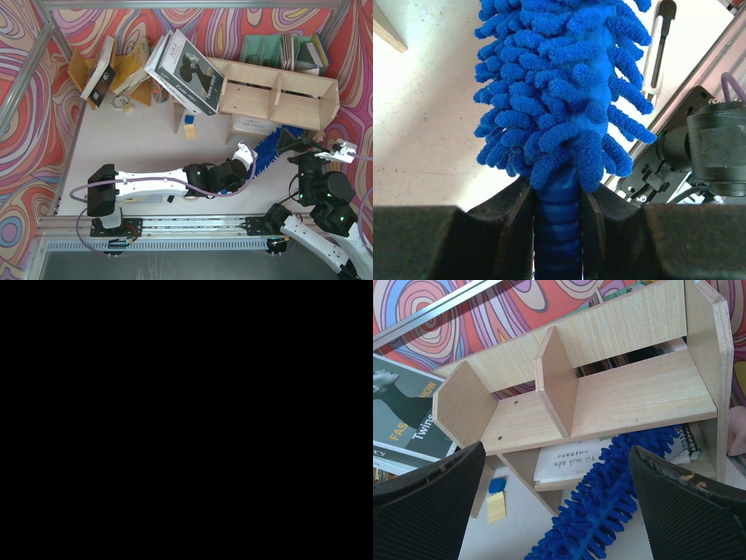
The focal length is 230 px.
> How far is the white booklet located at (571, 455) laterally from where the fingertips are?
Right: 2.5 cm.
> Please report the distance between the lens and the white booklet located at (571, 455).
45.6 cm.
